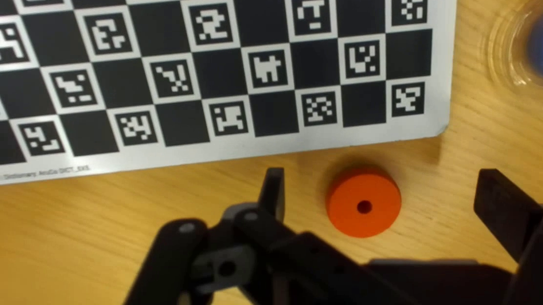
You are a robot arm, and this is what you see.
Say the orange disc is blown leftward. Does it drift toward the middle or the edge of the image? the middle
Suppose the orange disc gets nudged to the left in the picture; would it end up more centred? yes
